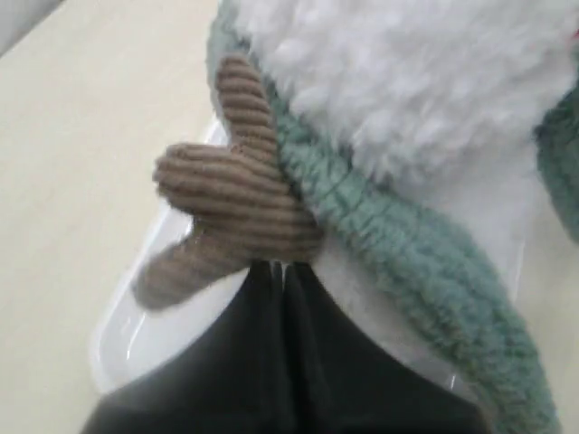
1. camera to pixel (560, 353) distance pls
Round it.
approx. 0.21 m
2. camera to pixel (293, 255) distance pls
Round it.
approx. 0.12 m
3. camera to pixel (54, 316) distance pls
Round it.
approx. 0.25 m
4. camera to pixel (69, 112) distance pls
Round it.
approx. 0.32 m
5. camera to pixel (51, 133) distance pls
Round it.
approx. 0.31 m
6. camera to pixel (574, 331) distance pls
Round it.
approx. 0.22 m
